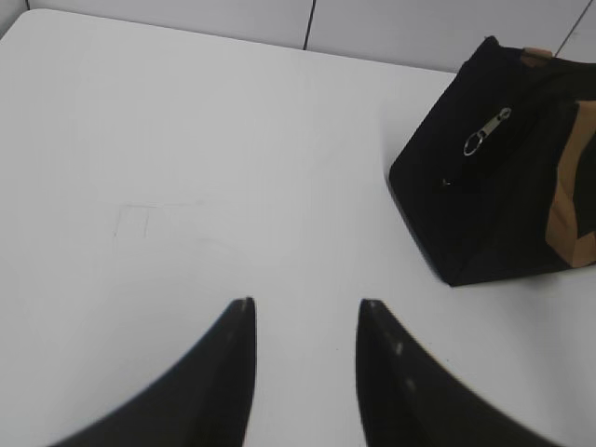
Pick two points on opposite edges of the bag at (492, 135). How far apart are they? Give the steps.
True size ~ 20.7 cm
Opposite edges: (492, 37), (492, 279)
Size in pixels = 279 - 37 = 242 px
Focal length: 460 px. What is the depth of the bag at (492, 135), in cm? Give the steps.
Depth = focal length * true size / size in pixels = 460 * 20.7 / 242 = 39.3 cm
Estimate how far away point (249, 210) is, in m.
0.469
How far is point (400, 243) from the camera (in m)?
0.471
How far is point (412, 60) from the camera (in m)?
0.703
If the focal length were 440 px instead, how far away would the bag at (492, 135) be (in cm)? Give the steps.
Depth = focal length * true size / size in pixels = 440 * 20.7 / 242 = 37.6 cm
